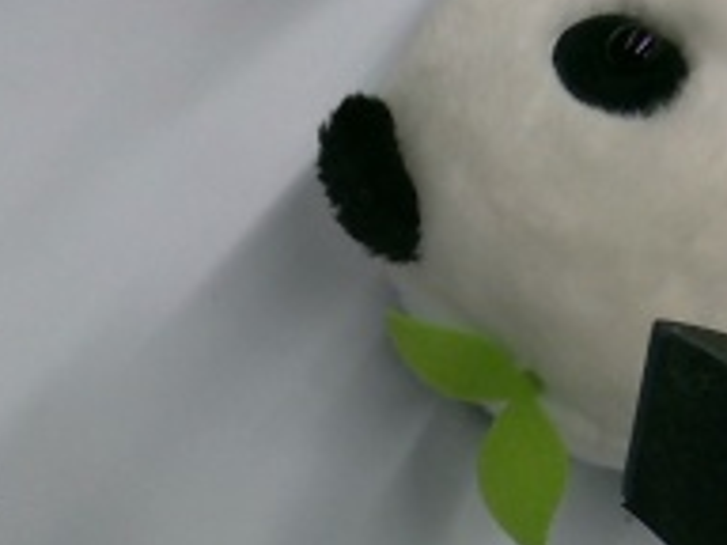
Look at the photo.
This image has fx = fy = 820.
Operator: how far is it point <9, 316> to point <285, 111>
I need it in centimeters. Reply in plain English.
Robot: 11.4 cm or so.
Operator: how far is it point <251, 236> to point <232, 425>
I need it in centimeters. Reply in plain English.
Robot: 6.1 cm or so.
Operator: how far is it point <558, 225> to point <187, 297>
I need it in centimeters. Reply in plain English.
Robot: 11.3 cm or so.
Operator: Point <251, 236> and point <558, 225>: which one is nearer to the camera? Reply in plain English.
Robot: Point <558, 225> is the nearer one.
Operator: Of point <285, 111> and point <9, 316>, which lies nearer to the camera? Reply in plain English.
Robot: Point <9, 316> sits closer.
